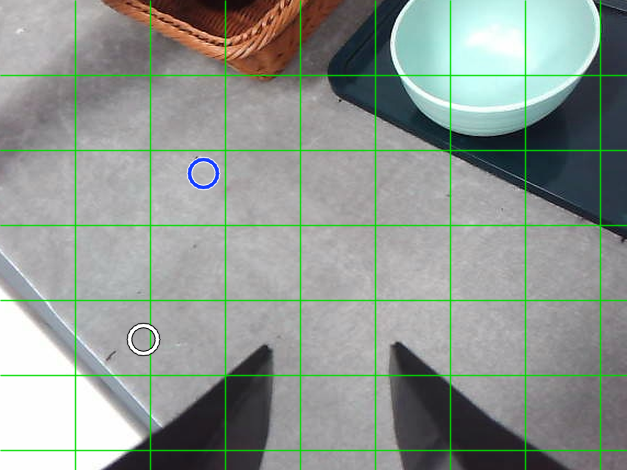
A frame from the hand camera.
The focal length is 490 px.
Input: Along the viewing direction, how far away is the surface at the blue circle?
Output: About 38.6cm
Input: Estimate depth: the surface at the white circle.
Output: About 33.7cm
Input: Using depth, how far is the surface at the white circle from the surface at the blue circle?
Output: About 13.1cm
